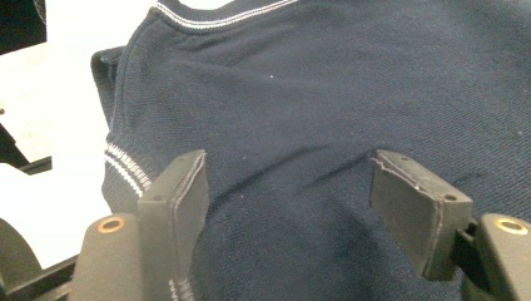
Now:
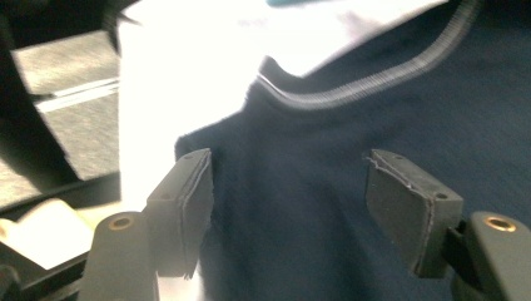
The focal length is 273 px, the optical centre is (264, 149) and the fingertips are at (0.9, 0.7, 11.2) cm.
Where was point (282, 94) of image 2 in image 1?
[186, 21]
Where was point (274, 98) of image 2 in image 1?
[177, 23]
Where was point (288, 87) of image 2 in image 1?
[191, 16]
